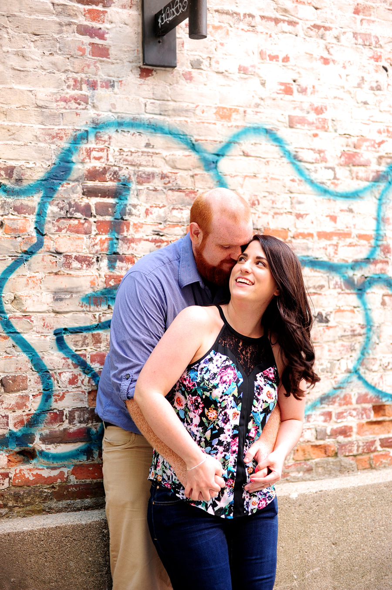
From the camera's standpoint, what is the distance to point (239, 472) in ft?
5.44

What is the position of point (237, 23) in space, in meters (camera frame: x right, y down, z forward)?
(0.20, -1.33, 2.42)

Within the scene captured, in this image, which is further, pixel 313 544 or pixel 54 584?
pixel 313 544

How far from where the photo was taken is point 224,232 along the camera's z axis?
195cm

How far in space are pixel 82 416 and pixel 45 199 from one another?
3.23 feet

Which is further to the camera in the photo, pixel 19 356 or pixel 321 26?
pixel 321 26

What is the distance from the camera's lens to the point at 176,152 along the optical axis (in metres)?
2.36

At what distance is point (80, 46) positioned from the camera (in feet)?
7.18

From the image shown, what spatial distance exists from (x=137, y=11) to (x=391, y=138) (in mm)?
1497

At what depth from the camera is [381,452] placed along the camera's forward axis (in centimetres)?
279

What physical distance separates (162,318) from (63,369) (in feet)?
2.08

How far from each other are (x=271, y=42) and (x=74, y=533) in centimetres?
250

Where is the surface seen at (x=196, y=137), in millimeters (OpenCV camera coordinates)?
(3, -760, 2385)

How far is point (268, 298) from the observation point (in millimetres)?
1790

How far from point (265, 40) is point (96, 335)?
1682mm

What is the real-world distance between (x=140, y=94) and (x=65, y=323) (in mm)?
1108

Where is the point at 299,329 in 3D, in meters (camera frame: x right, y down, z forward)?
(0.38, 0.13, 1.80)

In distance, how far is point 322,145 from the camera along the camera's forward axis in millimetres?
2605

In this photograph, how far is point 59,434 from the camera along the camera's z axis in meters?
2.22

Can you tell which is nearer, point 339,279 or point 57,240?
point 57,240

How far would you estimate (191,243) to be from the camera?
6.73 feet
